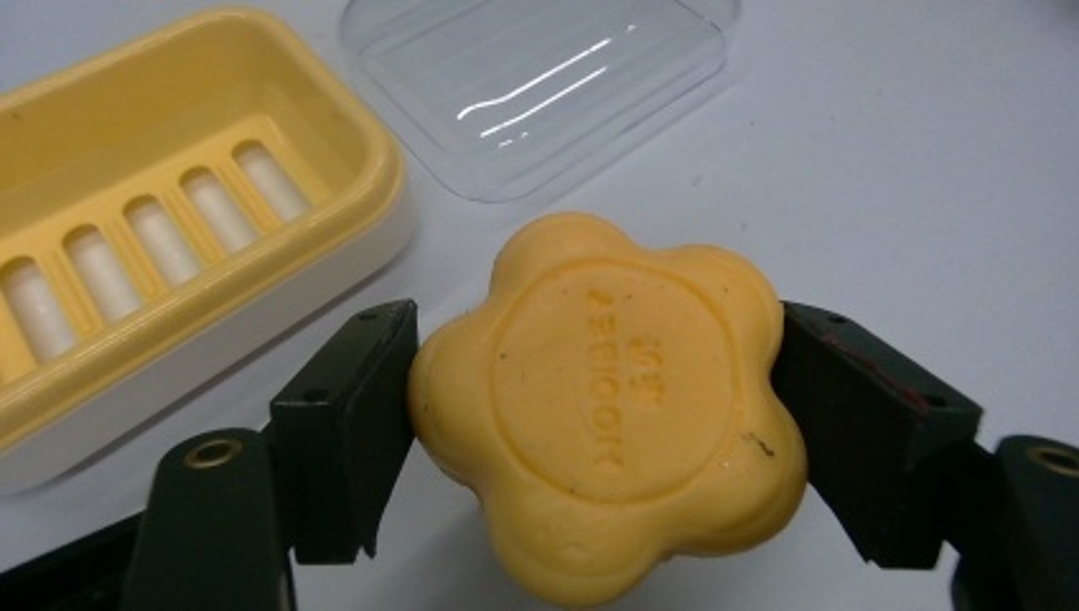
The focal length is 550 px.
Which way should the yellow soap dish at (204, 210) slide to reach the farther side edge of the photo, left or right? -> right
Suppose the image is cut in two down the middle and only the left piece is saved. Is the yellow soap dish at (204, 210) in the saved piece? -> yes
